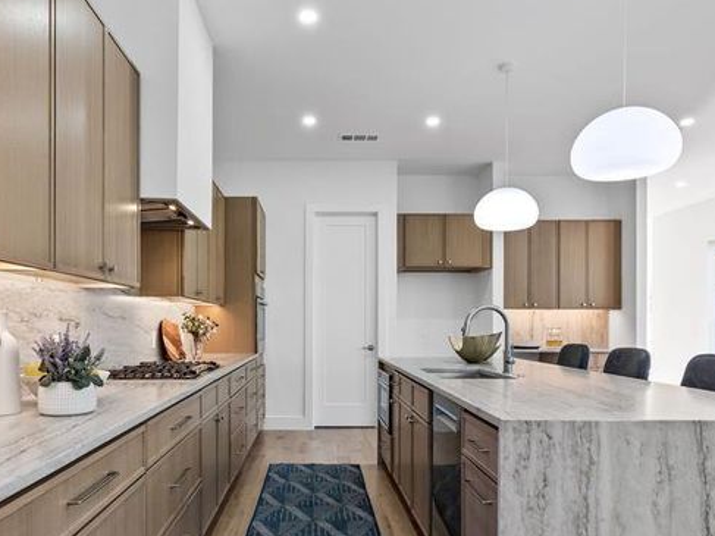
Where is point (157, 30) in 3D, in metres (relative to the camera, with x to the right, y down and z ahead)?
(-1.01, -1.17, 2.86)

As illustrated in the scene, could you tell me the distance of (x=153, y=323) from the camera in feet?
12.0

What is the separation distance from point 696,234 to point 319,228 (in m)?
5.73

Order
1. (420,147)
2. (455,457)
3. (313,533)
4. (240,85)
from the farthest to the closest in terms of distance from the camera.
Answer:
(420,147) > (240,85) > (313,533) > (455,457)

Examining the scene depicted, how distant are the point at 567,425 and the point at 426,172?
5433 mm

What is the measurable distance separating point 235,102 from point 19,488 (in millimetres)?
4089

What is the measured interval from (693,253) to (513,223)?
18.9 ft

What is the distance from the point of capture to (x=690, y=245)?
8.61m

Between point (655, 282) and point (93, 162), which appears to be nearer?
point (93, 162)

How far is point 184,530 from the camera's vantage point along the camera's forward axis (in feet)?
6.90

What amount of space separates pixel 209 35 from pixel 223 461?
2.59 meters

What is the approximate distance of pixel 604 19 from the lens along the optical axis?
360cm

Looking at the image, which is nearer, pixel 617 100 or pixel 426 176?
pixel 617 100

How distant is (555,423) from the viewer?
1.55 meters

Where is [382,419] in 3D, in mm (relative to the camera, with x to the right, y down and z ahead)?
(177, 1155, 4167)

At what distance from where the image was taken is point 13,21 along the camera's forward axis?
1.59m

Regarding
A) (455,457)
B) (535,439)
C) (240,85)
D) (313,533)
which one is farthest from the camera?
(240,85)

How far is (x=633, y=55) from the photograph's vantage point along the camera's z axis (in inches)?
160

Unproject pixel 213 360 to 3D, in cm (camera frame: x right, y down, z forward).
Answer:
(-105, 68, 393)

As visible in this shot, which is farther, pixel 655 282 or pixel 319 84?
pixel 655 282

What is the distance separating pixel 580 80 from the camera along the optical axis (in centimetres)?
446

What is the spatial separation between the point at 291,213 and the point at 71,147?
4.19 meters

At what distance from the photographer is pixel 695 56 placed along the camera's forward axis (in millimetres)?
4100
